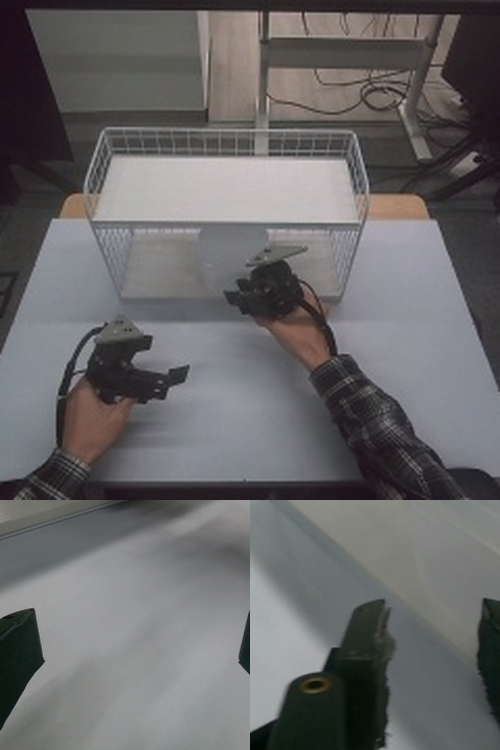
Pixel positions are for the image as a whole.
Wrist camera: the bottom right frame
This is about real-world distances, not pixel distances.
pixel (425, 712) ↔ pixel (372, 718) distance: 8.2 centimeters
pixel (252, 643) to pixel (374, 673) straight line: 13.3 centimeters
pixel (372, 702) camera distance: 8.0 centimeters
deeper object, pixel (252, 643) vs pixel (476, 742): Pixel (252, 643)
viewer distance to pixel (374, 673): 7.8 centimeters
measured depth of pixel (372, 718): 8.1 centimeters
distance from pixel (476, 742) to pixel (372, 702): 8.6 centimeters
